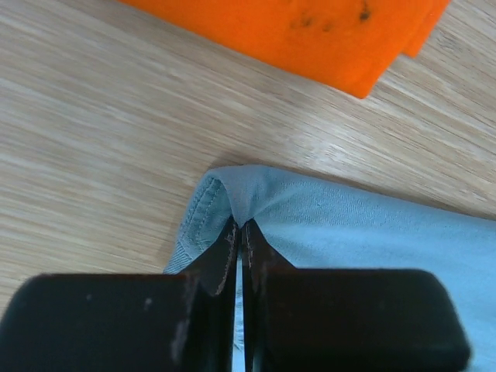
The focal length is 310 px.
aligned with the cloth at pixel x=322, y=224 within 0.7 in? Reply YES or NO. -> NO.
